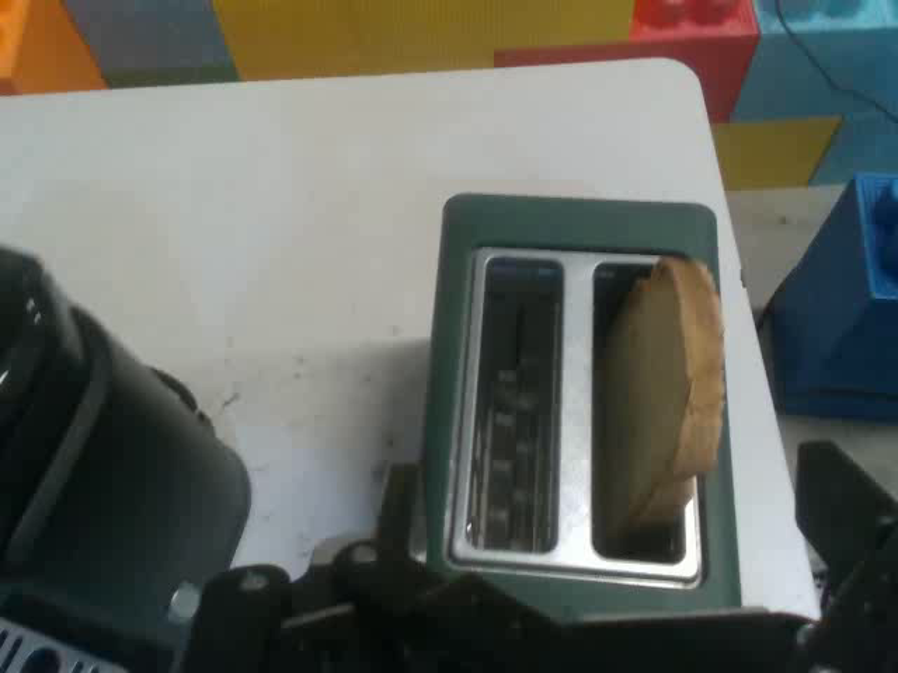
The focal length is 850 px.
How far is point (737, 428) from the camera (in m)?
0.51
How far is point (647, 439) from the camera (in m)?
0.33
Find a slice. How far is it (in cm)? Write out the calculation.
Pixel: (674, 391)
Endpoints: (660, 527), (665, 258)
Size in the image = √((665 − 660)² + (527 − 258)²) = 269 px
Physical size ≈ 10.6 cm
Depth = focal length × physical size / size in the image = 850 × 10.6 / 269 = 33.5 cm
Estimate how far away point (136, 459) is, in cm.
35.9
